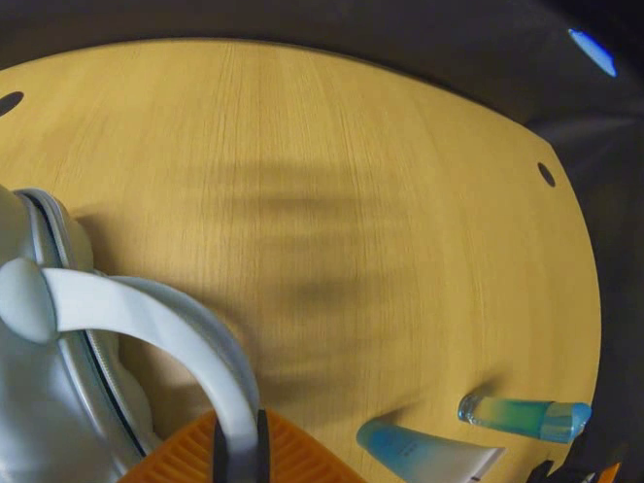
The range from the camera to pixel x=391, y=241 is 26.7 centimeters.
The range from the camera to pixel x=184, y=274 is 19.9 centimeters.
The range from the camera to pixel x=216, y=162 is 23.7 centimeters.
The range from the camera to pixel x=288, y=303 is 21.7 centimeters.
The range from the camera to pixel x=399, y=212 is 28.1 centimeters.
The range from the camera to pixel x=314, y=326 is 21.9 centimeters.
Seen from the camera, pixel x=66, y=369 lies at a depth of 7.8 centimeters.
The estimated distance from pixel x=314, y=326 to pixel x=391, y=241 is 10.8 centimeters.
